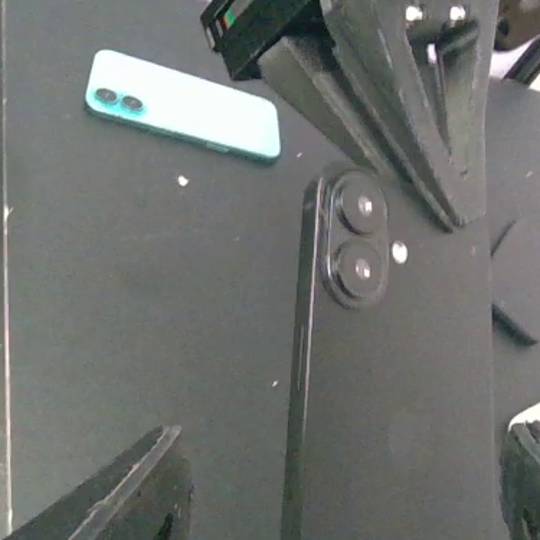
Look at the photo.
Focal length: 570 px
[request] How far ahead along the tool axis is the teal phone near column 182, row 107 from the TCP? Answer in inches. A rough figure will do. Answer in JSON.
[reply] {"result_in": 14}
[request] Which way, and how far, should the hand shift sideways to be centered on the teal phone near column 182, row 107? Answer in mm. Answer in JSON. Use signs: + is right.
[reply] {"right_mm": -123}
